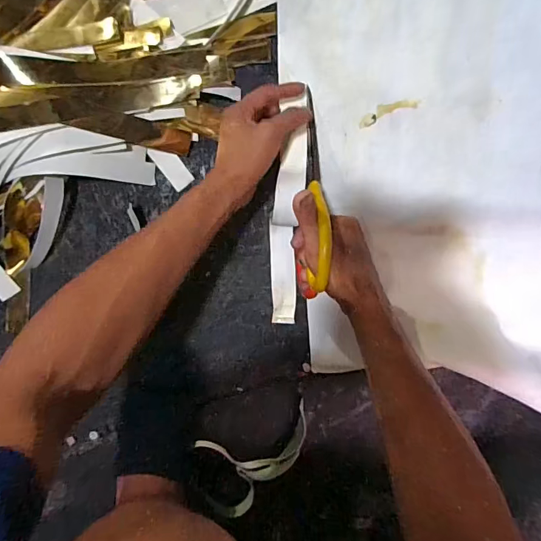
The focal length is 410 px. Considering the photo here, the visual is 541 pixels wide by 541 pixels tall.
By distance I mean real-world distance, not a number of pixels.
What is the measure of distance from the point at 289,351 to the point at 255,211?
184mm

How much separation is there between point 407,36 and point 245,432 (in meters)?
0.521

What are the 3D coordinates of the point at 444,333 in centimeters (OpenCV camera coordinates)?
(20.2, 7.1, 49.9)

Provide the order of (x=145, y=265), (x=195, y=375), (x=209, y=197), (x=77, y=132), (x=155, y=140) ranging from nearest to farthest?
(x=145, y=265)
(x=209, y=197)
(x=77, y=132)
(x=155, y=140)
(x=195, y=375)

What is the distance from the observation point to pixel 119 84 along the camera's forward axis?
1.389 ft

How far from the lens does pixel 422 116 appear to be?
1.529 feet

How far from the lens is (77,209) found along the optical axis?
497 mm

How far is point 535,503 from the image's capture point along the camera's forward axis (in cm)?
54.7

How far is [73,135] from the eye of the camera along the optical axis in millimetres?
416

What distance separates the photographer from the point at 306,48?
1.496 feet

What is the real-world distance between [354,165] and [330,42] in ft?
0.479

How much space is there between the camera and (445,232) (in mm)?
498

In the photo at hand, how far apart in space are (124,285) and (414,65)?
40.2cm

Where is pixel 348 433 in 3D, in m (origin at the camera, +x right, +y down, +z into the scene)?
(0.095, 0.199, 0.536)

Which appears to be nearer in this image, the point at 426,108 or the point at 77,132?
the point at 77,132

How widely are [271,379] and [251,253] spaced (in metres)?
0.164

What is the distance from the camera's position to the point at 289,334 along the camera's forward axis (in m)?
0.534

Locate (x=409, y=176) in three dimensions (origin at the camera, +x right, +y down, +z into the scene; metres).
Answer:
(0.164, -0.113, 0.484)

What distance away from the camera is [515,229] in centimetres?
48.6

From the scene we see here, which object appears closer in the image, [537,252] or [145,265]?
[145,265]

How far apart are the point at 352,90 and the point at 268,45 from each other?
0.380ft

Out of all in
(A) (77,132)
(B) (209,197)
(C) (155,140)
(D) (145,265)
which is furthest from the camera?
(C) (155,140)

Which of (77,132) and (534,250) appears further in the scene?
(534,250)
